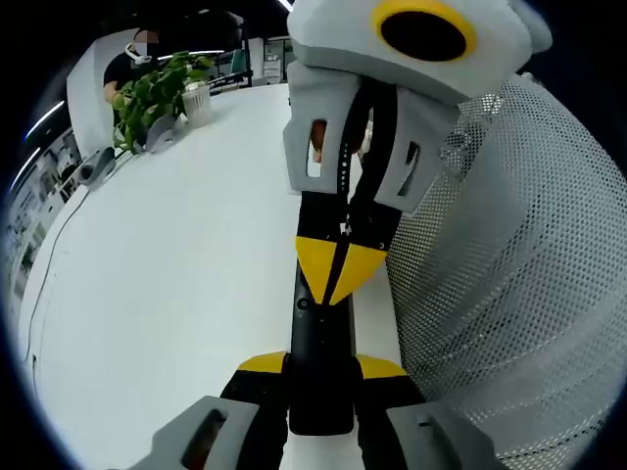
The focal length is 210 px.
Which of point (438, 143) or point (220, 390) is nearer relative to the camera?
point (438, 143)

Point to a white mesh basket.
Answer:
[509,294]

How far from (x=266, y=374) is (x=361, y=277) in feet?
0.23

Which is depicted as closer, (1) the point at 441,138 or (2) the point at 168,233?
(1) the point at 441,138

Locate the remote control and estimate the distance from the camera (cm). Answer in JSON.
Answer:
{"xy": [318, 362], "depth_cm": 11.0}

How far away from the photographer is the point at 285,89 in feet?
2.63

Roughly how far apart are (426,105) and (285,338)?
160 millimetres

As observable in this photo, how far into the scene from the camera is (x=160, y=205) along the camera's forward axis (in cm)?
21.9

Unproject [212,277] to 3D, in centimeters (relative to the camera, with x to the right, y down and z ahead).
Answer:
(-9.6, 2.2, 15.8)

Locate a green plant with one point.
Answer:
[152,93]

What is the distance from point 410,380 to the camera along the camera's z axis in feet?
0.23

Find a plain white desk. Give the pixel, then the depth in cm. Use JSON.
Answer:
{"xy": [167, 284], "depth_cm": 15.0}

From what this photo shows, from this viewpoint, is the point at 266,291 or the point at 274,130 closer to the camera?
the point at 266,291

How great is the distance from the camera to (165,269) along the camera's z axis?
159 millimetres

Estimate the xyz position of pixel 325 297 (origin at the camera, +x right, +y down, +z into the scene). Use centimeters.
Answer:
(0.1, 2.8, 12.7)

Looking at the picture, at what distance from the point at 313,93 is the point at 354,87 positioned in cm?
1.8

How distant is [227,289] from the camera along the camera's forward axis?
0.502ft

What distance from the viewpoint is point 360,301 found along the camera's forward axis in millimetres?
152

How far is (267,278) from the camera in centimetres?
16.1

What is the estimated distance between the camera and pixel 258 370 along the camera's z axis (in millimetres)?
78

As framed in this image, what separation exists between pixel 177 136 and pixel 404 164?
625mm
